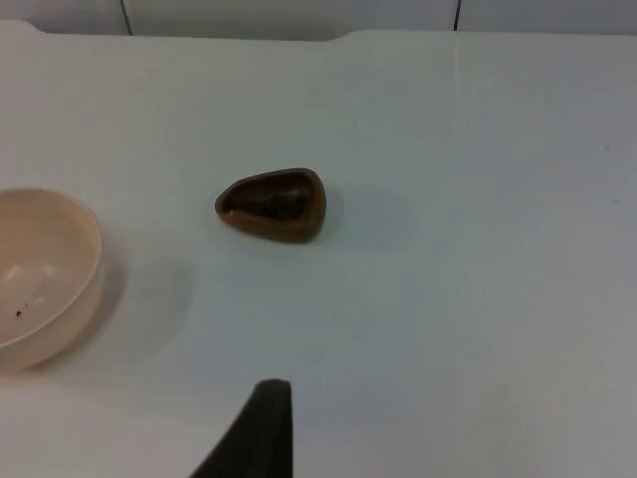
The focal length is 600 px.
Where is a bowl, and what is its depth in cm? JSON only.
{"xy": [40, 274], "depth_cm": 49.5}
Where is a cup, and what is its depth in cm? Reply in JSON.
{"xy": [274, 205], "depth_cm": 52.4}
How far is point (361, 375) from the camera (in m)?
0.427
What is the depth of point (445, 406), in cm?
41.1
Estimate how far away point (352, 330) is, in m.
0.452
